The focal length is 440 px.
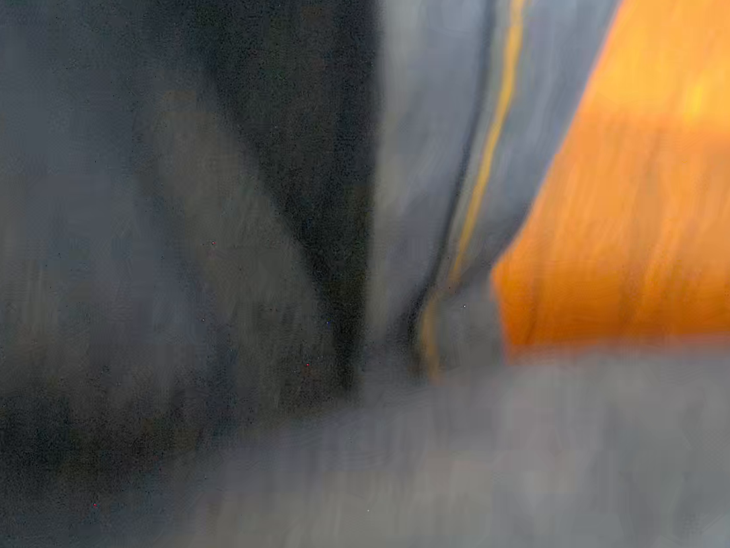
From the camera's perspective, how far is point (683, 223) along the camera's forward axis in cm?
9.6

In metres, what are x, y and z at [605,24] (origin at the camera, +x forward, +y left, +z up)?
(0.084, -0.038, 0.037)

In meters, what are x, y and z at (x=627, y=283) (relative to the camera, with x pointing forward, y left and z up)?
(0.097, -0.050, -0.002)

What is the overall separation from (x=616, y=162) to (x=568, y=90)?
0.015m

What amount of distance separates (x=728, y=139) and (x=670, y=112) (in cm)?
1.3

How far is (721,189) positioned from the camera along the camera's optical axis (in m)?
0.096

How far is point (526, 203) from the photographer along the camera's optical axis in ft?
0.294

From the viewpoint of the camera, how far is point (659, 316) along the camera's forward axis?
0.100 metres

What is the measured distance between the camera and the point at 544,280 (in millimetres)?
93

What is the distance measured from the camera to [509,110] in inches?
3.35

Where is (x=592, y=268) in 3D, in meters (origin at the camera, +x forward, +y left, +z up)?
(0.095, -0.042, 0.000)

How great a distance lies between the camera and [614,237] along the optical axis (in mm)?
94

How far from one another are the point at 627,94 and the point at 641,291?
35 mm

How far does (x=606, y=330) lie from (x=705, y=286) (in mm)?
20

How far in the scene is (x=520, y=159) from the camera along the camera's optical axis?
8.8 centimetres

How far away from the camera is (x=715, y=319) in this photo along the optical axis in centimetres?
10.3
